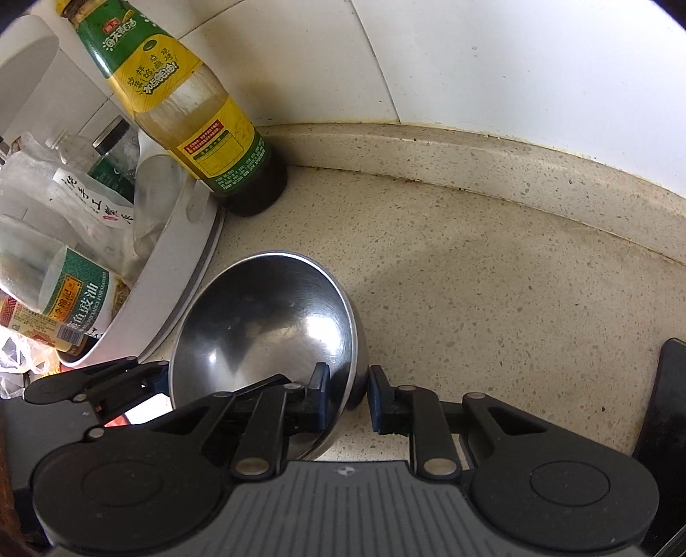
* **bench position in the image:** (492, 279)
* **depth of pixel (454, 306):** 17.9cm
